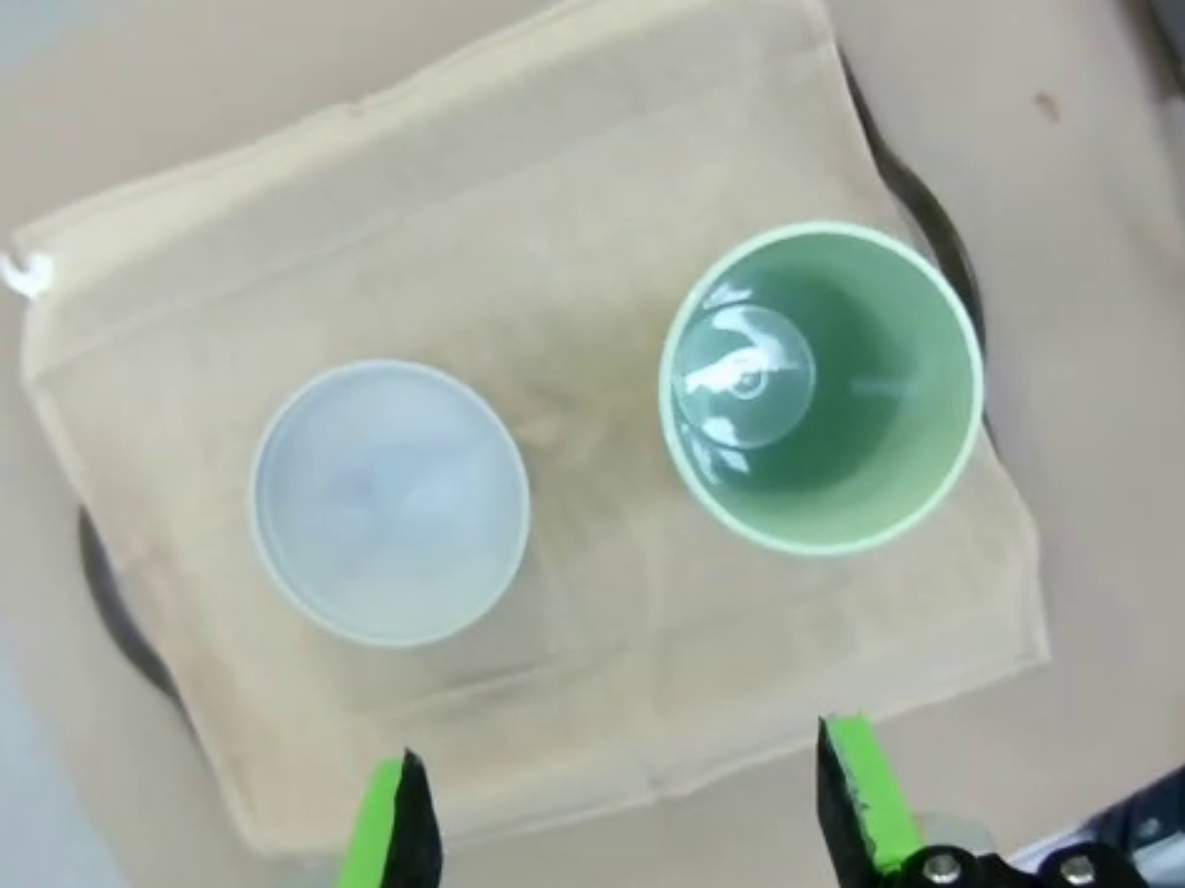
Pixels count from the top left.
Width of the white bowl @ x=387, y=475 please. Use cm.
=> I'd say 12.2 cm.
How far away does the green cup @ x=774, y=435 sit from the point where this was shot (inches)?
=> That's 14.5 in.
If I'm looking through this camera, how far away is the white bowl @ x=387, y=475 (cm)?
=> It's roughly 38.2 cm from the lens.
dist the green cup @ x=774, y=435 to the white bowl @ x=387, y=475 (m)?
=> It comes to 0.164 m.
